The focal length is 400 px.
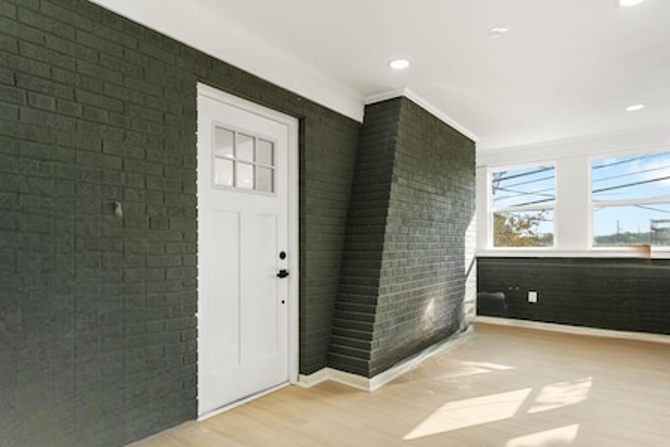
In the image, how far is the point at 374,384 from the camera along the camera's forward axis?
330cm

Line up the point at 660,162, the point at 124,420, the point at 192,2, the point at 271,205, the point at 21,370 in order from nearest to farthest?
the point at 21,370, the point at 124,420, the point at 192,2, the point at 271,205, the point at 660,162

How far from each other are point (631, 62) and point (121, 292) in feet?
13.7

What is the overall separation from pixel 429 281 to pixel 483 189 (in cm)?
248

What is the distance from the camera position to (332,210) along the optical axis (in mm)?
3804

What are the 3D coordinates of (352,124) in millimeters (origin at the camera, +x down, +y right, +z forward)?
(-957, 178, 4040)

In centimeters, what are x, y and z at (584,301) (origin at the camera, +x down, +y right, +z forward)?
(106, 337, 522)

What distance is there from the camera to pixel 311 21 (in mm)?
2835

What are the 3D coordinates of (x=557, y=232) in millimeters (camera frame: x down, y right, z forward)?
(145, 3159, 5577)

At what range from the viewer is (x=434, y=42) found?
308cm

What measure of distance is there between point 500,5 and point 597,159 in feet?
12.5

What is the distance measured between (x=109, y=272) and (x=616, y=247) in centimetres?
583

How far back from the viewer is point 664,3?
2564 millimetres

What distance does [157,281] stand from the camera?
8.03 ft

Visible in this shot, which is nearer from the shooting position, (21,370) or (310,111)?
(21,370)

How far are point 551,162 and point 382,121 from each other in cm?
314

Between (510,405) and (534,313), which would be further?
(534,313)

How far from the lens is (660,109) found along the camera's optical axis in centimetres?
448

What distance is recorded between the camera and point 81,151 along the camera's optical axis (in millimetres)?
2181

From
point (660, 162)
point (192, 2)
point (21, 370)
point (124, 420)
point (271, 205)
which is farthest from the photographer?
point (660, 162)

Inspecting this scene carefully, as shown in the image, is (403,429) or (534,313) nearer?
(403,429)

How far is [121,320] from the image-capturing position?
227cm

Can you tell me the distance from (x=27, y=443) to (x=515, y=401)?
10.2 ft
